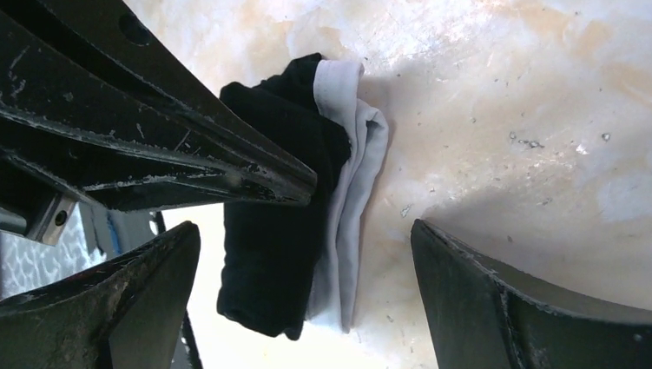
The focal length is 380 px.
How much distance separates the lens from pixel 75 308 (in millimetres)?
69

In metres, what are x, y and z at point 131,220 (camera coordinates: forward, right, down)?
(0.293, -0.155, 0.028)

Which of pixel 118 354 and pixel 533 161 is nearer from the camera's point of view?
pixel 118 354

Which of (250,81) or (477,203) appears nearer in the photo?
(477,203)

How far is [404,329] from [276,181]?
84mm

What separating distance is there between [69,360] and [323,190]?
0.328 feet

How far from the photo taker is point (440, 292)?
0.388ft

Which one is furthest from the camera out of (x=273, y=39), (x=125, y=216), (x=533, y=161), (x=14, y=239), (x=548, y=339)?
(x=14, y=239)

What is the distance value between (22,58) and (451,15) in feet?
0.45

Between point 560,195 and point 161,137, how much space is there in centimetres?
12.6

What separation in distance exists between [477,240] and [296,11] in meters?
0.14

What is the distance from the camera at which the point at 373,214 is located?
165 mm

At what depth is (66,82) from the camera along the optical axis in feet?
0.28

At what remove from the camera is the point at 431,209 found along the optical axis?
0.15 metres

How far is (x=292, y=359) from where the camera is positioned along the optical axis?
19.7 cm

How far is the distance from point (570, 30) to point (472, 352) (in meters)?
0.10

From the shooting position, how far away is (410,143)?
0.15m

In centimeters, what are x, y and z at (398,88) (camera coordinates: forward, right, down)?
(15.7, 3.0, -4.0)

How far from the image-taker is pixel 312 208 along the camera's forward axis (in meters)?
0.15

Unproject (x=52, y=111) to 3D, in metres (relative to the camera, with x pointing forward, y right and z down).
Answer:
(0.085, -0.064, -0.017)

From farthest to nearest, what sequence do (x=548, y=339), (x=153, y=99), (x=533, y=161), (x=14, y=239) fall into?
(x=14, y=239) → (x=533, y=161) → (x=153, y=99) → (x=548, y=339)

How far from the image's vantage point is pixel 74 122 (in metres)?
0.09

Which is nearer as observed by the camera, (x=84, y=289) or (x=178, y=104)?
(x=84, y=289)
